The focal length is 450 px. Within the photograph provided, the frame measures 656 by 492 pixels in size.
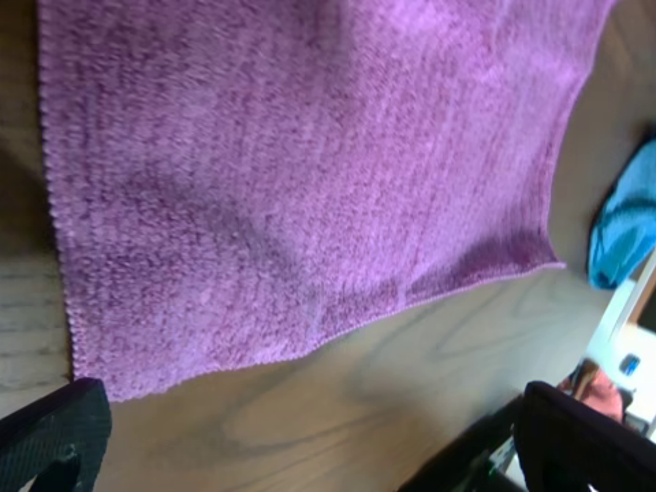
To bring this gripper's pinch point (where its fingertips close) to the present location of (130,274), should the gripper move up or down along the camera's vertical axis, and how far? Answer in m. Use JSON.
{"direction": "up", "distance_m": 0.027}

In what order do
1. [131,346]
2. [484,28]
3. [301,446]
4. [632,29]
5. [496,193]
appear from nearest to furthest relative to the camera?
1. [131,346]
2. [484,28]
3. [301,446]
4. [496,193]
5. [632,29]

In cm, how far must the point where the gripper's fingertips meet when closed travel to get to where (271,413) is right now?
12.2

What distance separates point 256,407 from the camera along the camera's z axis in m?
0.196

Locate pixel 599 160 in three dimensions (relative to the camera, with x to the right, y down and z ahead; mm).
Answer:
(255, -80, 427)

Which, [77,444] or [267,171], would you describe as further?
[267,171]

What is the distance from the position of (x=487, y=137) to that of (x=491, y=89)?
0.027 meters

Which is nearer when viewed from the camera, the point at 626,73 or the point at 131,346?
the point at 131,346

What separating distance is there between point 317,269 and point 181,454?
0.302 feet

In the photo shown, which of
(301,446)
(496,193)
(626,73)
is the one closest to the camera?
(301,446)

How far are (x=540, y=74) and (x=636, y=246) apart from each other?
43.8 centimetres

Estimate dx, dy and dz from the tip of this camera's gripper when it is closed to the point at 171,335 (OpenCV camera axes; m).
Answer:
(-0.040, -0.008, 0.032)

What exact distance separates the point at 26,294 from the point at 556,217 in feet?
1.336

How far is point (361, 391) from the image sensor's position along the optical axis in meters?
0.264

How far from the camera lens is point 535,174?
30.3 cm

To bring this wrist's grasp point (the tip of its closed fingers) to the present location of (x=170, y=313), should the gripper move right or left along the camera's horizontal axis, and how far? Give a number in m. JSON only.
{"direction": "left", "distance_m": 0.039}

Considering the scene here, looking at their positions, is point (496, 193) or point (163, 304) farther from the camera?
point (496, 193)

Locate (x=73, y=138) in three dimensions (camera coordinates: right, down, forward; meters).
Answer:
(-0.058, -0.024, 0.098)

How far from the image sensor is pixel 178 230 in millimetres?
119

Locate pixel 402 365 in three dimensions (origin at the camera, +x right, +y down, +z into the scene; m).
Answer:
(0.048, 0.078, 0.291)

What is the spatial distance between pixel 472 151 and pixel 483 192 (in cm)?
3.7

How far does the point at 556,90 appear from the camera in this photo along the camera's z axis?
286 mm

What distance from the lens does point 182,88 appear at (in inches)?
4.55

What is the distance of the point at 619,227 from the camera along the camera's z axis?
530 millimetres

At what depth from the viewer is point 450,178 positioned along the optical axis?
230mm

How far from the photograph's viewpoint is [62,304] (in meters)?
0.115

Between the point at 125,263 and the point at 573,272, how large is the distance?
551 mm
